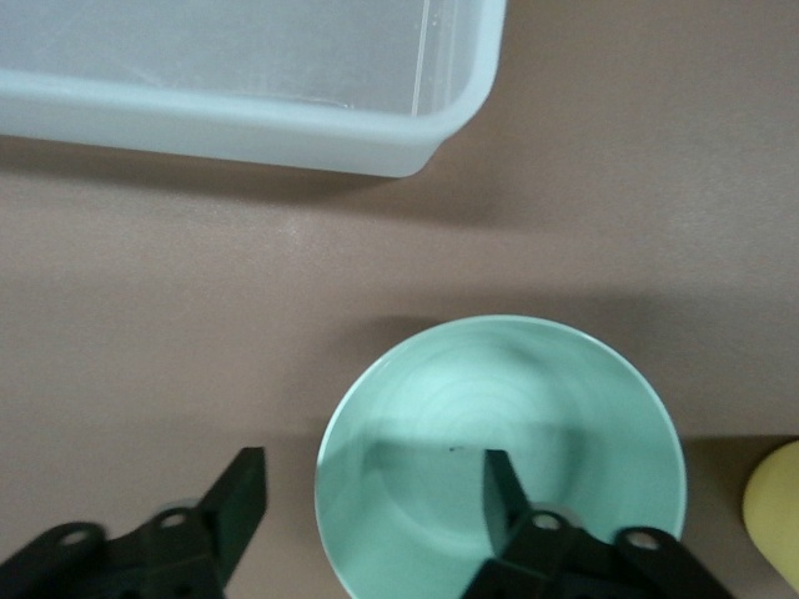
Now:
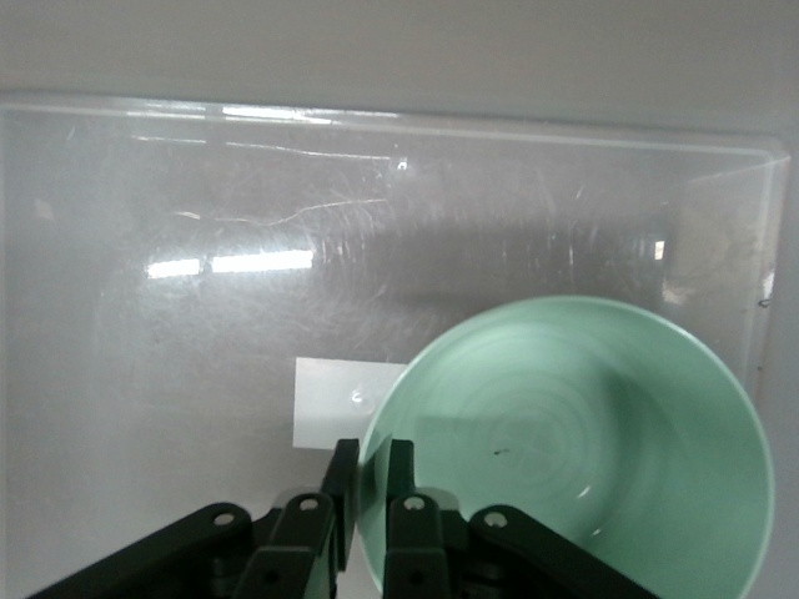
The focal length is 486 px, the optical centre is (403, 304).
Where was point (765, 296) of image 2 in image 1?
out of view
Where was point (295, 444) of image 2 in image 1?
out of view
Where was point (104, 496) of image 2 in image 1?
out of view
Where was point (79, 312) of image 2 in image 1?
out of view
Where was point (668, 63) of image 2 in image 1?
out of view
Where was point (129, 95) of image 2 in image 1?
out of view
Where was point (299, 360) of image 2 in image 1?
out of view
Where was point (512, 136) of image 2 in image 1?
out of view
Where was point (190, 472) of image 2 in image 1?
out of view
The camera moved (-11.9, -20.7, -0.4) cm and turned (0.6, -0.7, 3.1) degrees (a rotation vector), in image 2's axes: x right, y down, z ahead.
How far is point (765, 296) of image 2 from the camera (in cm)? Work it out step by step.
Same point in image 1: out of view, so can't triangulate
Depth ≈ 18.1 cm
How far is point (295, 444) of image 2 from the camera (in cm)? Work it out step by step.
Same point in image 1: out of view, so can't triangulate
Depth ≈ 19.1 cm
